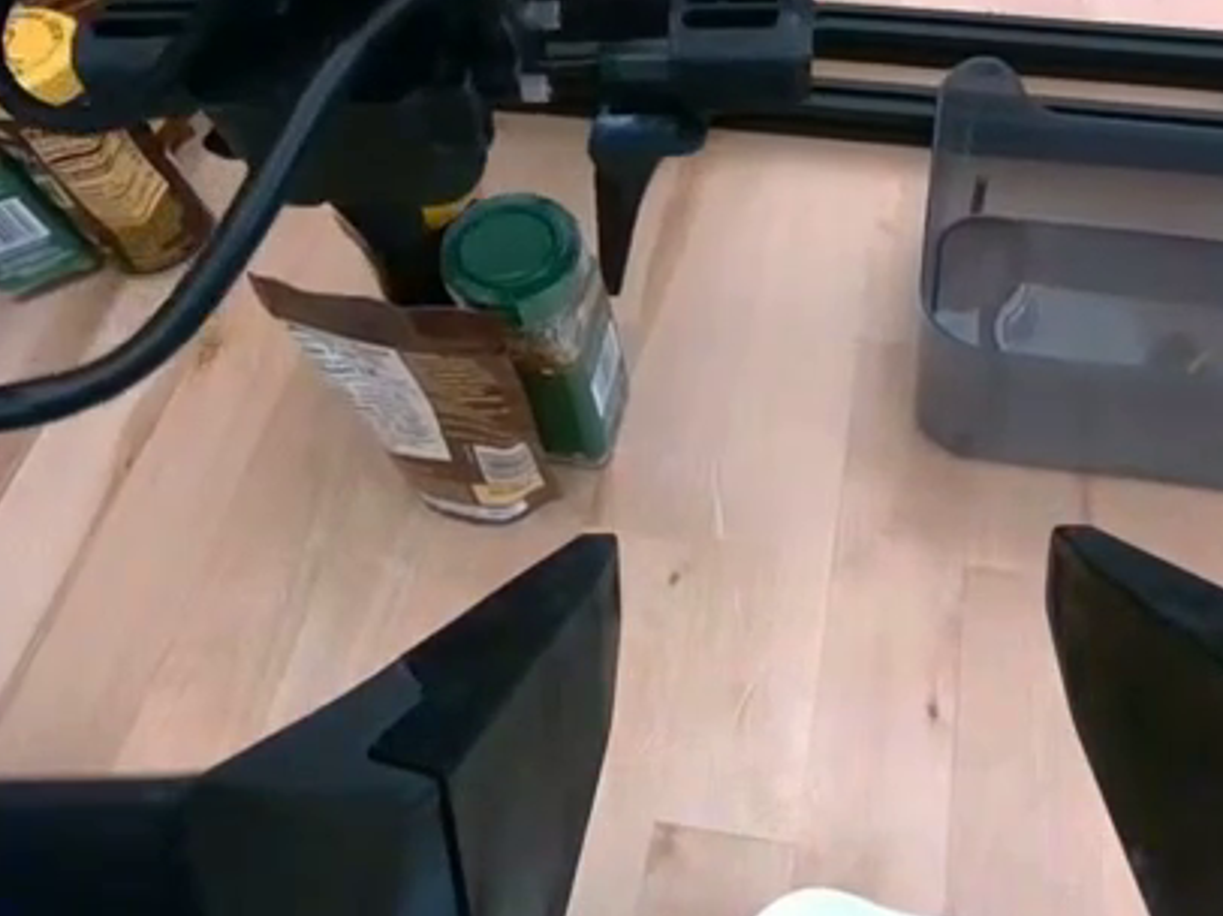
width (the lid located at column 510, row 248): 4.2 cm
